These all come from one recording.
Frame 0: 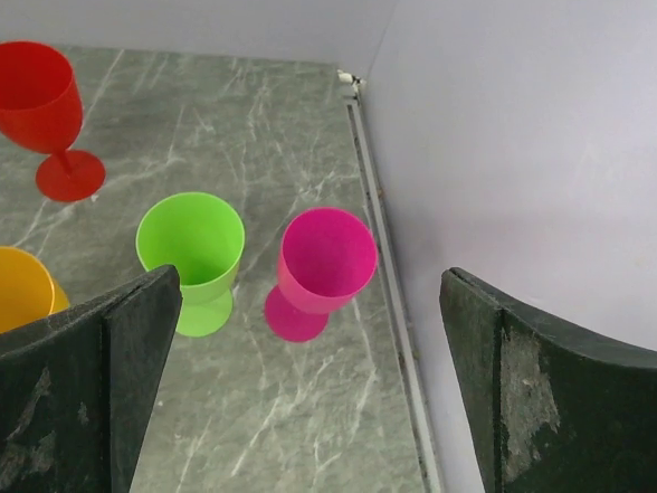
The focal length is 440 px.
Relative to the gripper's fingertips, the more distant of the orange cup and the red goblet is the red goblet.
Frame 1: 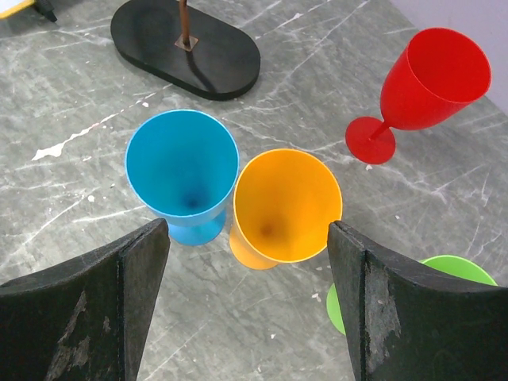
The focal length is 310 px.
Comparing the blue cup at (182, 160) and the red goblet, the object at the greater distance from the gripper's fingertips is the red goblet.
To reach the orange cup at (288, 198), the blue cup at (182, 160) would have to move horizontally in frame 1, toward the right.
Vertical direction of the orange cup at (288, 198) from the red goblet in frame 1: down
